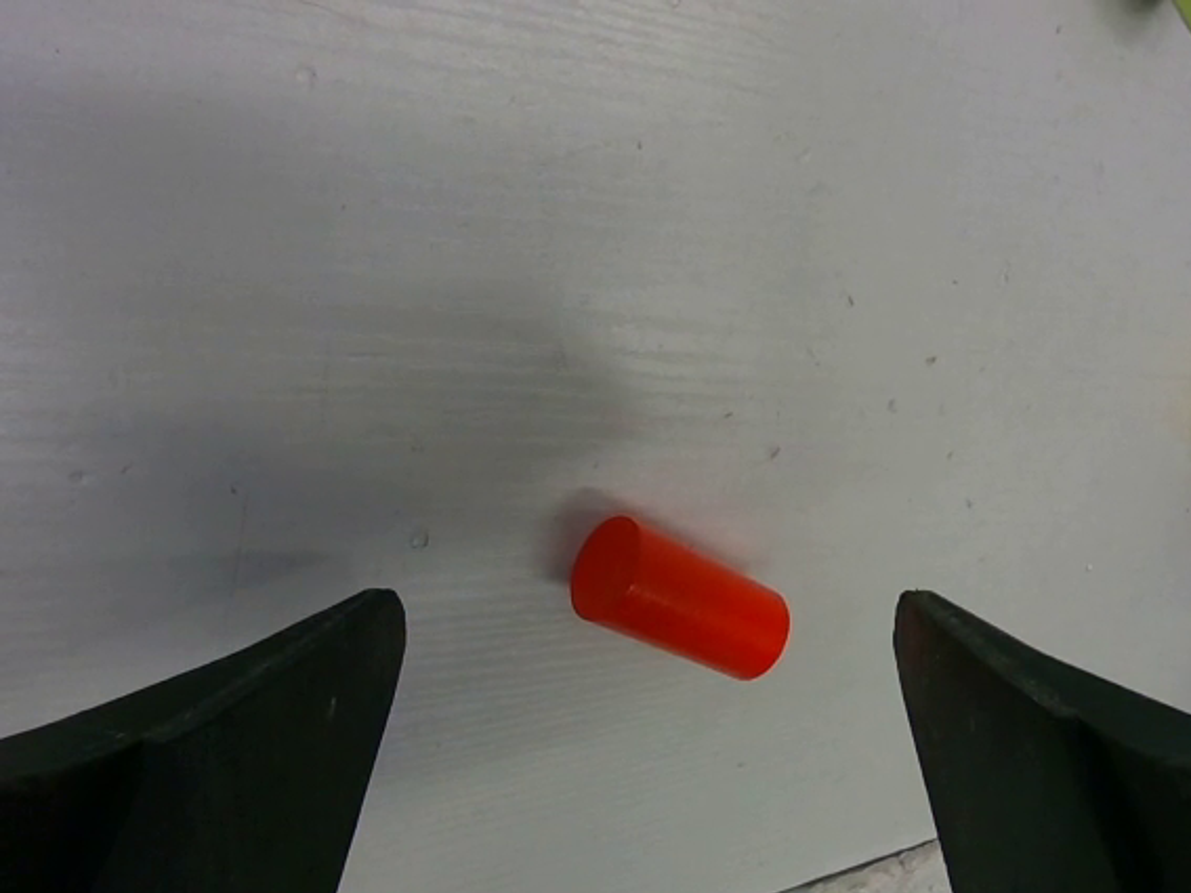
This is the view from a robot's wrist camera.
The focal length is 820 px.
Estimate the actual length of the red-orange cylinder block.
~5.4 cm.
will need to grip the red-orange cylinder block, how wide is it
~2.2 cm.
